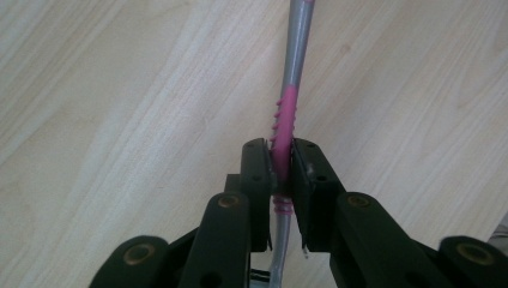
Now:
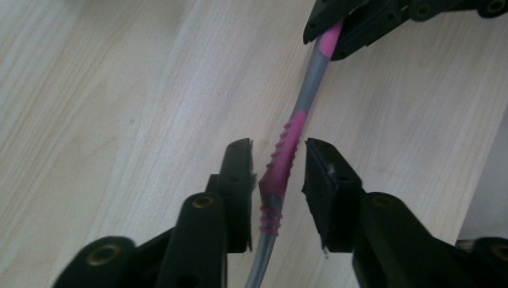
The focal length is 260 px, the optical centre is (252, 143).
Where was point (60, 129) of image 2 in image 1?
out of view
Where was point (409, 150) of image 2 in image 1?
[493, 92]
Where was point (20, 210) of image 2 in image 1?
[71, 60]
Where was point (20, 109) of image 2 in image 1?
out of view
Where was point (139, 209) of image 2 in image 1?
[200, 88]
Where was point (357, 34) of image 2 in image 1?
moved
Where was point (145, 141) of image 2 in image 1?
[220, 14]
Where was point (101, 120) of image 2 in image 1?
out of view
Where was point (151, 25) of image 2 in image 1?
out of view
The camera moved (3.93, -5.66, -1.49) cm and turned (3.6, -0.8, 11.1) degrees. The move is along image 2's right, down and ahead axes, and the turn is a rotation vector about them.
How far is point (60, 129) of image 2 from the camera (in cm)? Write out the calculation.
Same point in image 1: out of view, so can't triangulate
Depth: about 15.9 cm
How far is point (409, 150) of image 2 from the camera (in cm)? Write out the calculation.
Same point in image 1: (493, 92)
Lens distortion: small
Without the rotation = (493, 92) rotated by (-3.6, 0.8, -11.1) degrees = (483, 63)
Shift in y = 63 - 150 = -87 px
Pixels from centre = 63 - 143 = -80 px
Depth = (focal length * move down - pixels from centre * move ahead) / shift = (260 * (-5.66) - (-80) * (-1.49)) / (-87) = (-1471.6 - 119.2) / (-87) = -1590.8 / (-87) = 18.3 cm
